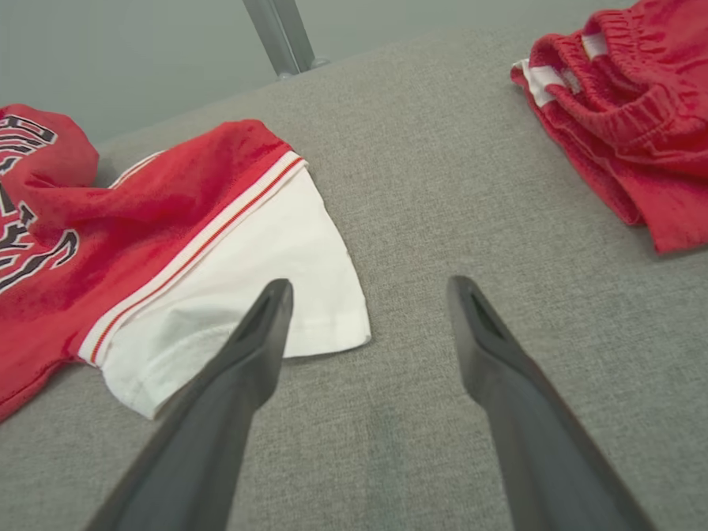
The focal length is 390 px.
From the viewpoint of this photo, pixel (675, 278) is 0.16 m away.
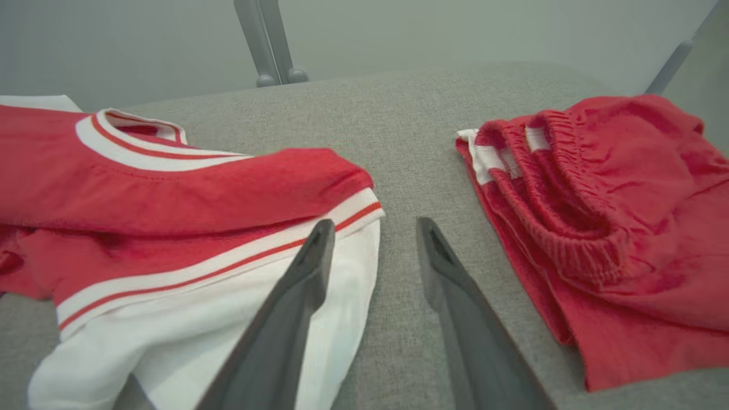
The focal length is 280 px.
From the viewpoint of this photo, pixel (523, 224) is 0.14 m away.
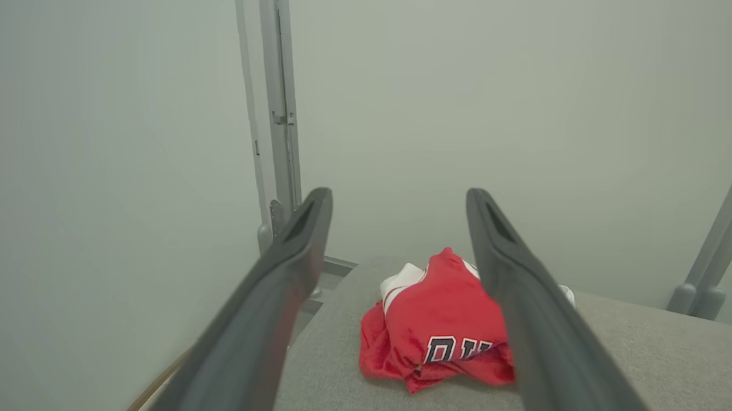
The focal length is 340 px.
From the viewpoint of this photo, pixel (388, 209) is 0.87 m away.
